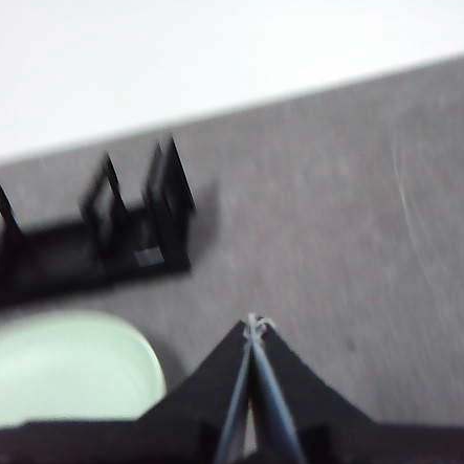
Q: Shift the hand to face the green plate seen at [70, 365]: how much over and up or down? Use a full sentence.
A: Aiming the tool tip at the green plate without moving forward requires 13.3 cm left and 13.5 cm down.
